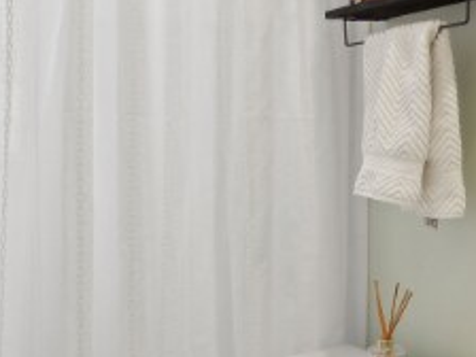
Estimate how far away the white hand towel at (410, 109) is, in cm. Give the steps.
Endpoints: (426, 21), (426, 220)
Actual span ~ 36.0 cm
Span in the image = 220 - 21 = 199 px
Focal length ~ 790 px
Distance from the camera = focal length * actual span / span in the image = 790 * 36.0 / 199 = 142.9 cm
